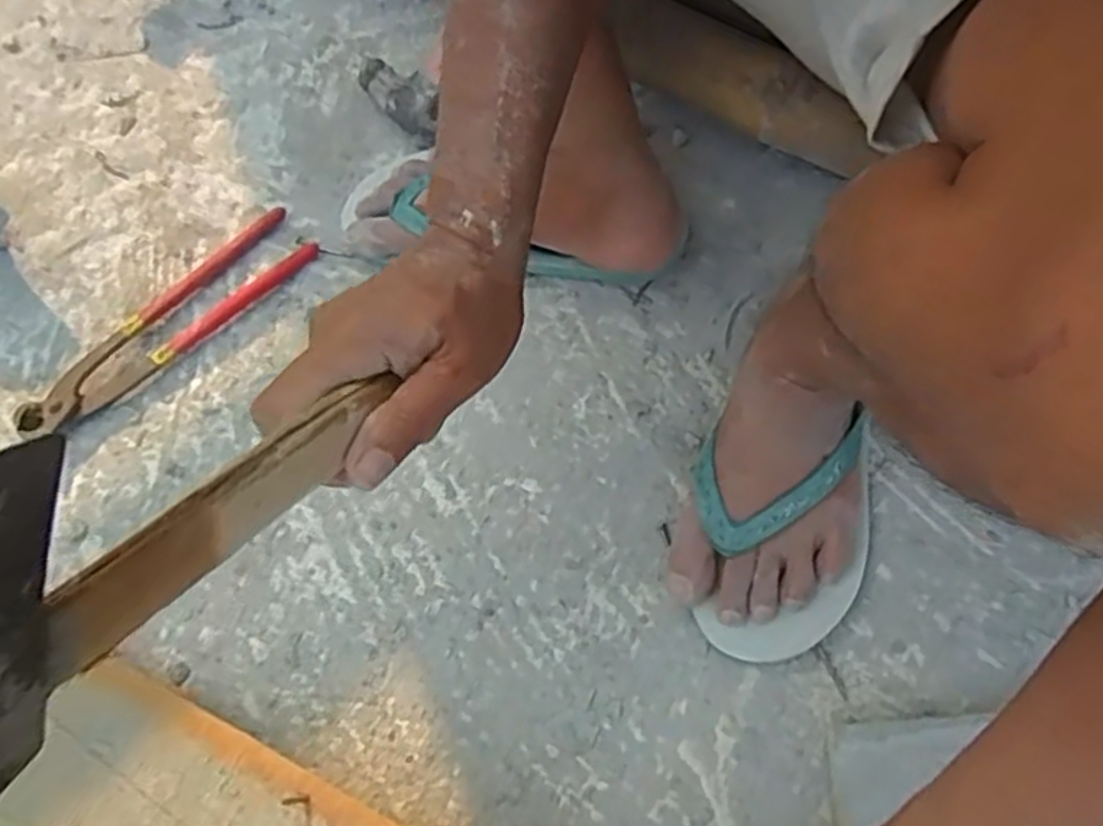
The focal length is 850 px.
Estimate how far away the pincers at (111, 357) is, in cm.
64.8
